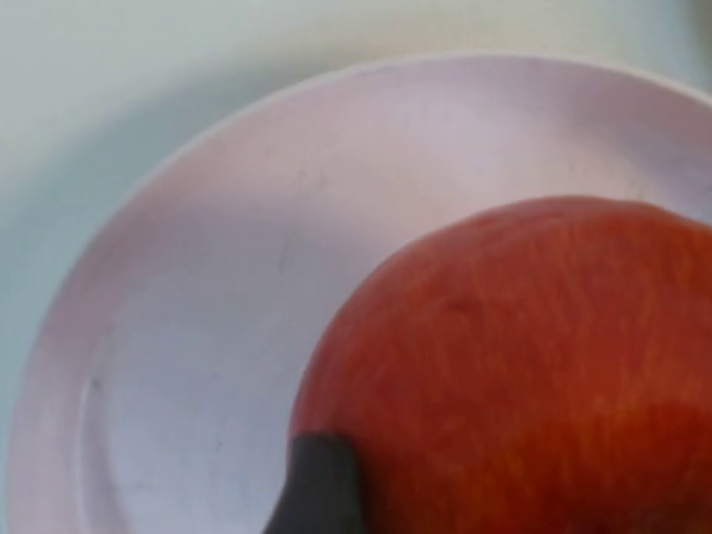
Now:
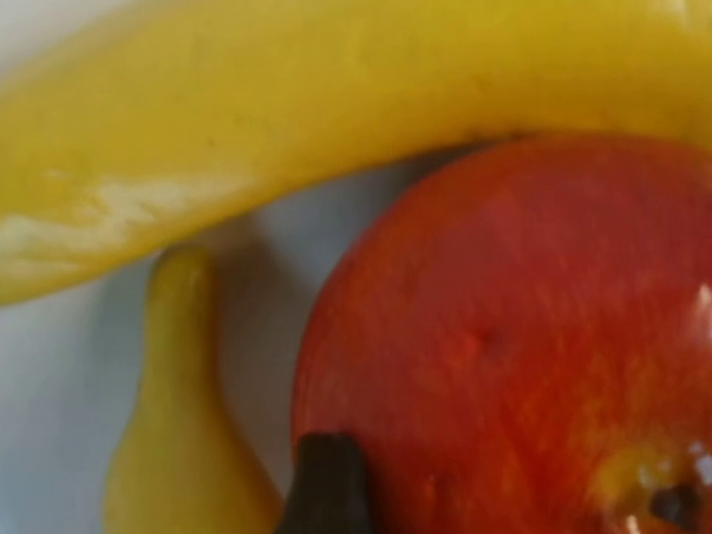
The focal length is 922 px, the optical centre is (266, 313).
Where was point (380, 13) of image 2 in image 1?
out of view
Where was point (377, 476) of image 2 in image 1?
on the gripper
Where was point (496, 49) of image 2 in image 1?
out of view
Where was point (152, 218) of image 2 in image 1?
out of view
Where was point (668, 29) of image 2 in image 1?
out of view
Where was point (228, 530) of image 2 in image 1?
out of view
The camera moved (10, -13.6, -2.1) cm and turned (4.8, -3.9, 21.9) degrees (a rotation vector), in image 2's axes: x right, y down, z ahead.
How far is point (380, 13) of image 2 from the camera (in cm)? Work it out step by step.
In image 1: out of view, so can't triangulate
Depth ≈ 12.9 cm
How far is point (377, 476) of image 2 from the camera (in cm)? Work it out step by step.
In image 1: it moves with the camera, so can't triangulate
Depth ≈ 10.9 cm
